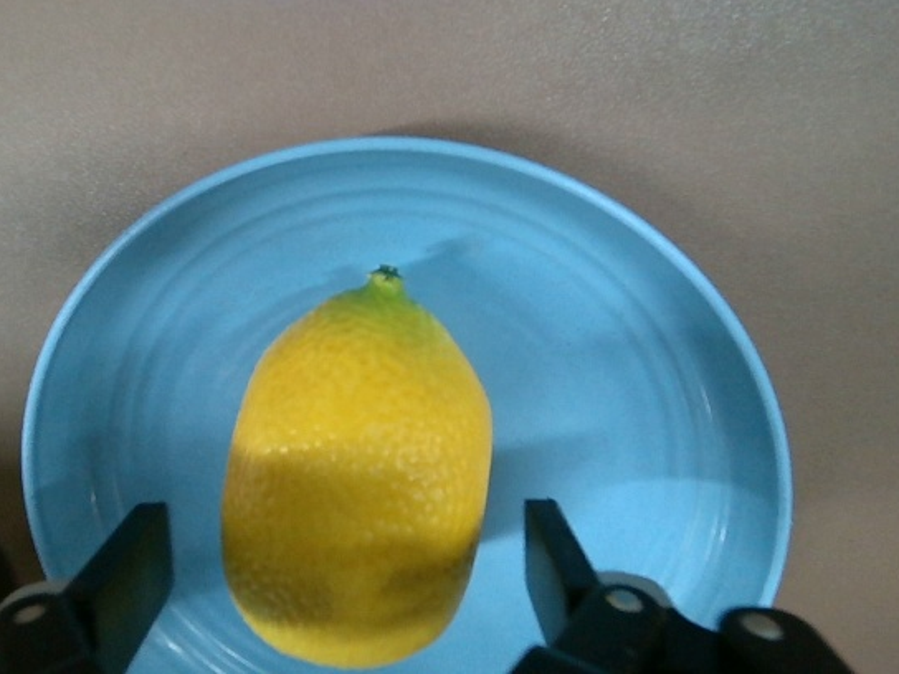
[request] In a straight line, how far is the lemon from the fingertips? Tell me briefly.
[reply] 48 millimetres from the fingertips.
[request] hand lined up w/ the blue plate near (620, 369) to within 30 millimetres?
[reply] Nope
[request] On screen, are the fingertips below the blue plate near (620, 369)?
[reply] Yep.
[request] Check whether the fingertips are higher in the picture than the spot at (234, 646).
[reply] Yep.
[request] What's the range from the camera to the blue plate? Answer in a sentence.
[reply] Its depth is about 165 millimetres.
